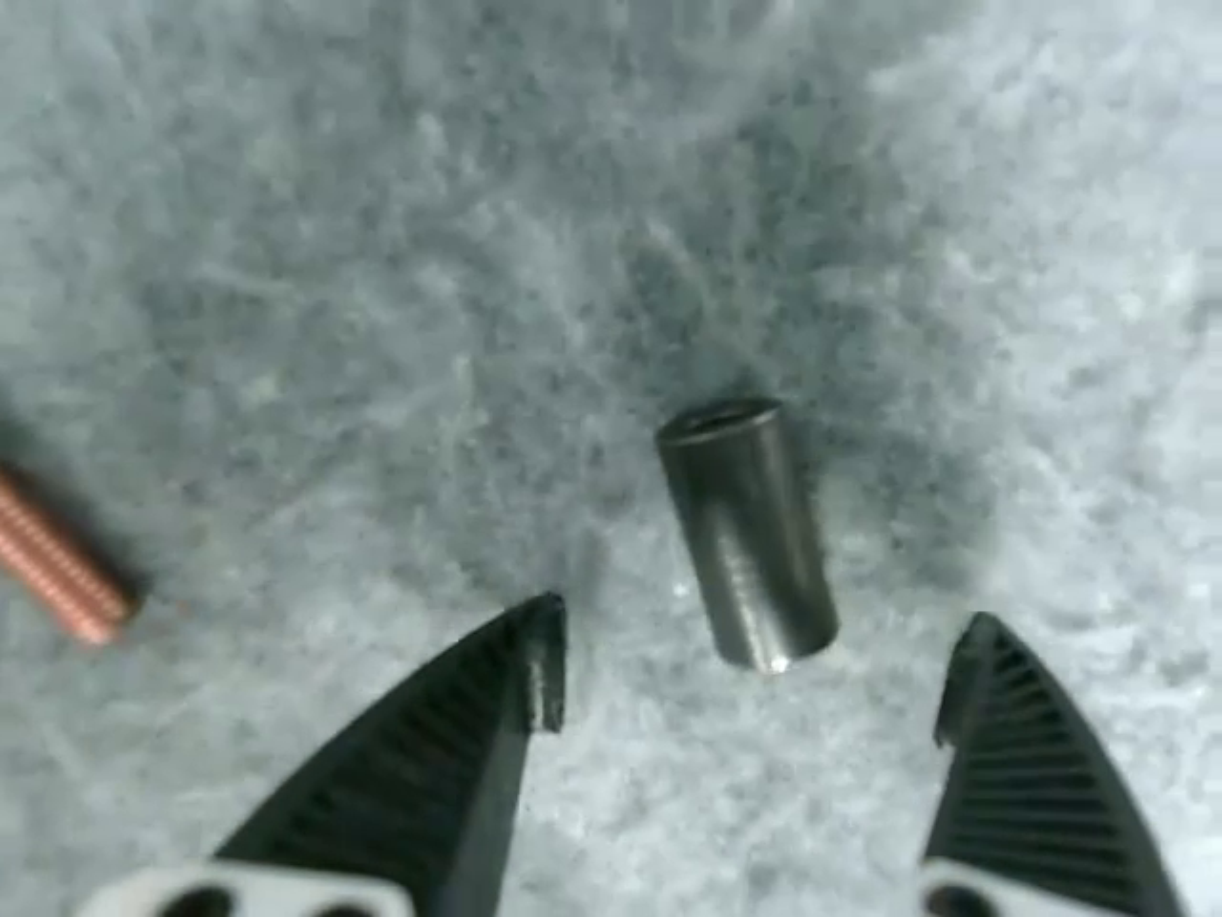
Question: Is the dark metal sleeve small enough across to fit a 0.04 m opening? (yes/no)
Answer: yes

Question: Report the longest visible dimension of the dark metal sleeve.
Answer: 0.037 m

